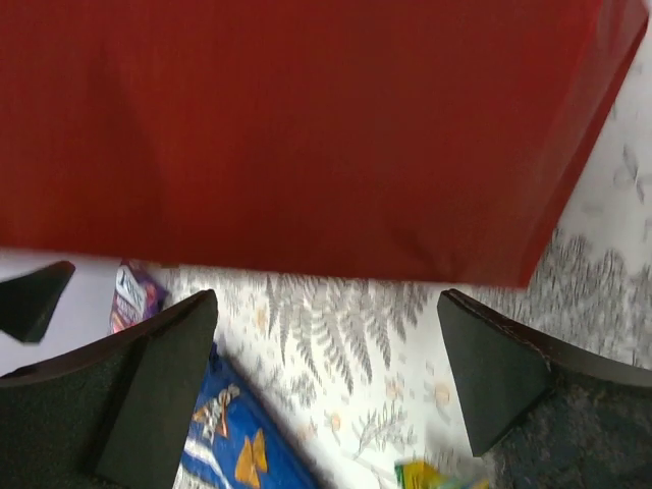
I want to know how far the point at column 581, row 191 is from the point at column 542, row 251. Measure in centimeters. 2.8
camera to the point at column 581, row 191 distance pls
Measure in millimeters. 162
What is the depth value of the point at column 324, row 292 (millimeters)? 276
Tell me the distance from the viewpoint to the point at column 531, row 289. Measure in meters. 0.175
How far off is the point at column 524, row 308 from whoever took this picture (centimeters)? 17.7
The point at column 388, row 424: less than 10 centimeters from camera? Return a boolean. False
